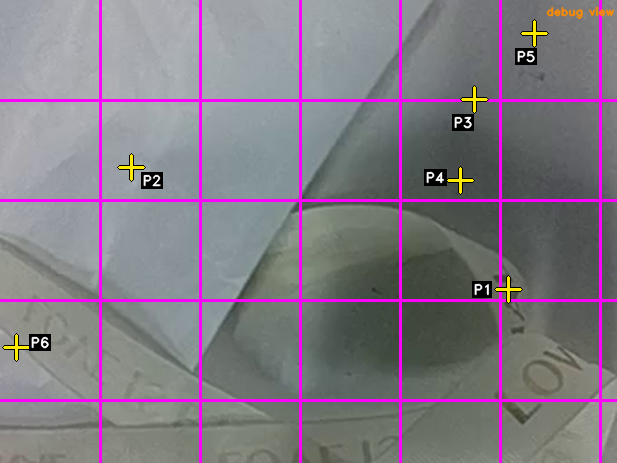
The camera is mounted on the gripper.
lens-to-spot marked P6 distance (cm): 17.3
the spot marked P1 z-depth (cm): 16.9
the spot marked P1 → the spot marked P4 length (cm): 3.4
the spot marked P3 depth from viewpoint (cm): 17.6
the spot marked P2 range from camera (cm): 17.1
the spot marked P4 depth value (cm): 17.5
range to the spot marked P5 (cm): 17.4
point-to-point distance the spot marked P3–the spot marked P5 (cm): 2.8
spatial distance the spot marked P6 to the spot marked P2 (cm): 6.4
